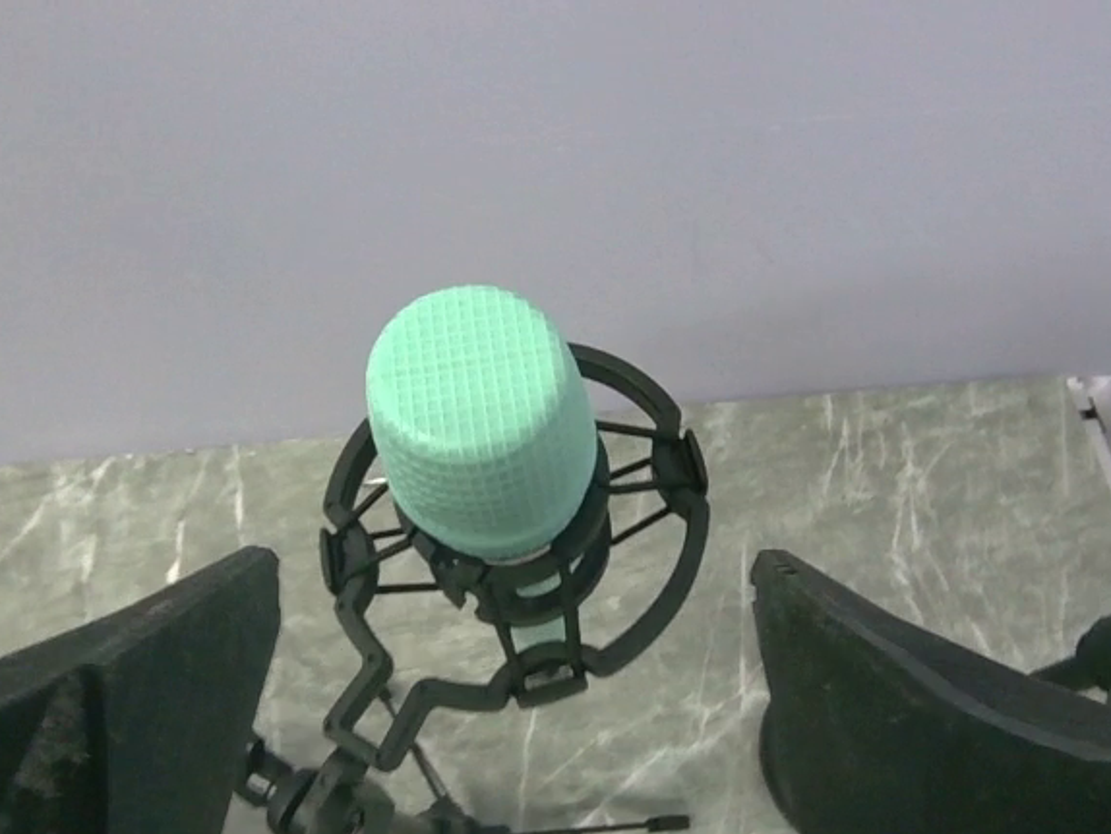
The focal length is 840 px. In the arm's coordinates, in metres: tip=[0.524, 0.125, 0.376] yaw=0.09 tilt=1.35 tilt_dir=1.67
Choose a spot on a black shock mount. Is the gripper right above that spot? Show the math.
Black shock mount: at (560, 581)
Spot straight below the gripper: (537, 648)
Gap right in the picture ≈ 0.005 m
Gap up in the picture ≈ 0.015 m
Picture right, in the arm's axes = (cos(yaw), sin(yaw)) = (cos(0.09), sin(0.09)) = (0.996, 0.090)
Picture up, in the arm's axes = (-sin(yaw), cos(yaw)) = (-0.090, 0.996)
Move = gap right × picture right + gap up × picture up = 0.005 × (0.996, 0.090) + 0.015 × (-0.090, 0.996) = (0.004, 0.015) m
Goal = tip + move = (0.524, 0.125) + (0.004, 0.015) = (0.528, 0.140) m
Length of the move = √(0.004² + 0.015²) = 0.016 m
Lined up (within 0.02 m)? 0.016 < 0.02, so yes
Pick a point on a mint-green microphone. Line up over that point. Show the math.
Mint-green microphone: at (484, 417)
Spot straight below the gripper: (537, 648)
Gap right in the picture ≈ -0.003 m
Gap up in the picture ≈ 0.020 m
Picture right, in the arm's axes = (cos(yaw), sin(yaw)) = (cos(0.09), sin(0.09)) = (0.996, 0.090)
Picture up, in the arm's axes = (-sin(yaw), cos(yaw)) = (-0.090, 0.996)
Move = gap right × picture right + gap up × picture up = -0.003 × (0.996, 0.090) + 0.020 × (-0.090, 0.996) = (-0.005, 0.020) m
Goal = tip + move = (0.524, 0.125) + (-0.005, 0.020) = (0.519, 0.145) m
Length of the move = √((-0.005)² + 0.020²) = 0.021 m
Already lined up (within 0.02 m)? 0.021 ≥ 0.02, so no
